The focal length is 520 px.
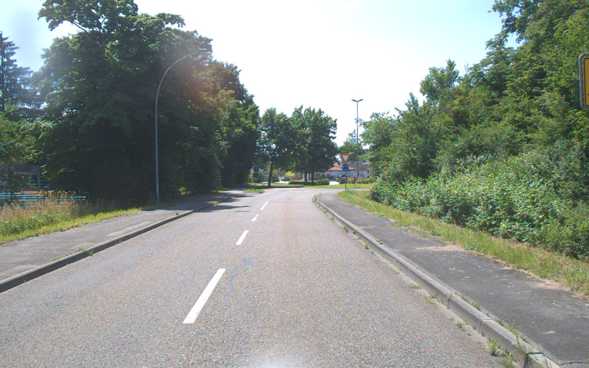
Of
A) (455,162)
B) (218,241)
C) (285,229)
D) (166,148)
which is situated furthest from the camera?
(166,148)

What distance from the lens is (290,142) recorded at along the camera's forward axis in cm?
6926

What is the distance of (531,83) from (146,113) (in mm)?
23038

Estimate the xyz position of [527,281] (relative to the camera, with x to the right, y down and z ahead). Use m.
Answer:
(3.09, 1.23, 6.90)

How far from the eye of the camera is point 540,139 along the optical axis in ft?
72.6

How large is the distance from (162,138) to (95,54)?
6399 mm

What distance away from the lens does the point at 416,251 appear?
9810 mm

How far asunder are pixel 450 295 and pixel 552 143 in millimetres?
19338

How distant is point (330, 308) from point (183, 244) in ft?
21.8

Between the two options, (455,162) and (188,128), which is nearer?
(455,162)

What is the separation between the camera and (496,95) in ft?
129

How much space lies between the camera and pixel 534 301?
5818 mm

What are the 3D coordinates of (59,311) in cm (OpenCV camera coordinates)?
(-280, 145, 620)

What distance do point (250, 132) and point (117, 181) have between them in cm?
3676

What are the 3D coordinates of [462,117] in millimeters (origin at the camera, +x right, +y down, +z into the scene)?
(13727, -5192, 42269)

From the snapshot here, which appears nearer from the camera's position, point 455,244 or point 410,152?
point 455,244

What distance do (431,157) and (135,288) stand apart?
86.9 ft

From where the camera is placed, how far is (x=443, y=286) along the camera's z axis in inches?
267

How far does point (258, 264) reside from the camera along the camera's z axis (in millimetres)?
9018

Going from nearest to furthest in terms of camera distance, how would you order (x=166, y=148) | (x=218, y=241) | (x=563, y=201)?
(x=218, y=241) < (x=563, y=201) < (x=166, y=148)

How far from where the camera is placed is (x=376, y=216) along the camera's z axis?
58.1 ft

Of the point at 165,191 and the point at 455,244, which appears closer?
the point at 455,244

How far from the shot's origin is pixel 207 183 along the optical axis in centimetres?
4778
